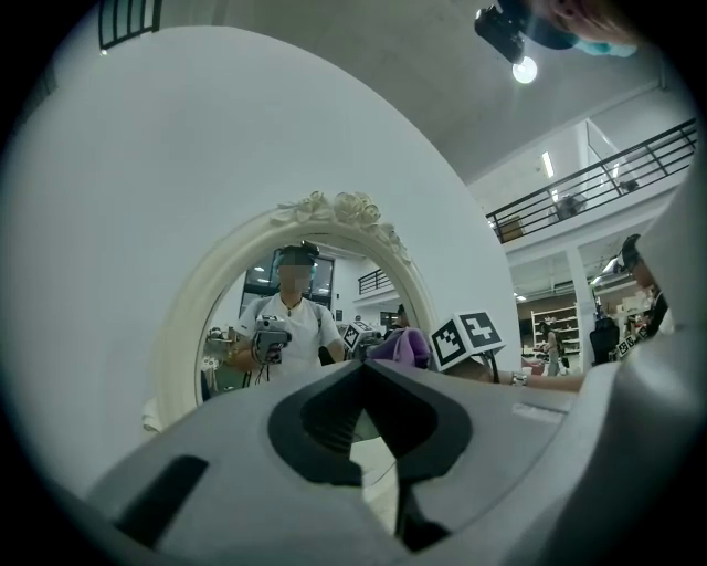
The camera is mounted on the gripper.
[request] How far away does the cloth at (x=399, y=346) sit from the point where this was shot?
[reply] 33.5 cm
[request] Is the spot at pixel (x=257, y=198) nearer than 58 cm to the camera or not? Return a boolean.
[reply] True
